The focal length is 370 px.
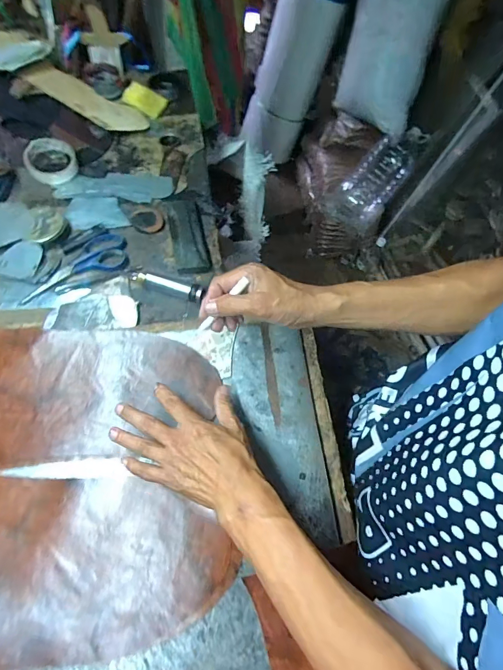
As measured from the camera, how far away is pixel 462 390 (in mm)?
290

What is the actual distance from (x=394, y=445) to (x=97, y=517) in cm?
32.2

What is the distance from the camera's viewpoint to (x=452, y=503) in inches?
9.92

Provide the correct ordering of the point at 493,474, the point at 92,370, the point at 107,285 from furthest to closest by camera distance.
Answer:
the point at 107,285
the point at 92,370
the point at 493,474

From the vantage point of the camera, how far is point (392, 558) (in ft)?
1.060

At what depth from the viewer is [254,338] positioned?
49.8cm

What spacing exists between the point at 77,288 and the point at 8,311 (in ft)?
0.330

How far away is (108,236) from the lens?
608 mm

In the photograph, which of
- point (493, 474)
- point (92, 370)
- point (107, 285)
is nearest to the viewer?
point (493, 474)

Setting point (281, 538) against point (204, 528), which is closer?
point (281, 538)

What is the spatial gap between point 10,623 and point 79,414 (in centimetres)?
20.3

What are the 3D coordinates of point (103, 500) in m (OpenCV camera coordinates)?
(-0.164, 0.183, 0.406)

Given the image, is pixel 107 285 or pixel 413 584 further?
pixel 107 285

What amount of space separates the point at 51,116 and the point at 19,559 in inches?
30.18

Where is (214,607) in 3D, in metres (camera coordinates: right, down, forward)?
(-0.037, 0.273, 0.368)

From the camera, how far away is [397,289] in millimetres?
392

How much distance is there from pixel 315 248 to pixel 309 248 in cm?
5.1

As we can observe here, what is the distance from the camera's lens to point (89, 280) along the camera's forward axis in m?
0.567

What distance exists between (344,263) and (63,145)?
128.2 centimetres

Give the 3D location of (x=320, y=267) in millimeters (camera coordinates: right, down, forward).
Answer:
(323, -318, 1719)

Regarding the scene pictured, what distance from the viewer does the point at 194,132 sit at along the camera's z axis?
79.0 centimetres

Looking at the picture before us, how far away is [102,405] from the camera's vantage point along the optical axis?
1.495 ft

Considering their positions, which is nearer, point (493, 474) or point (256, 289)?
point (493, 474)
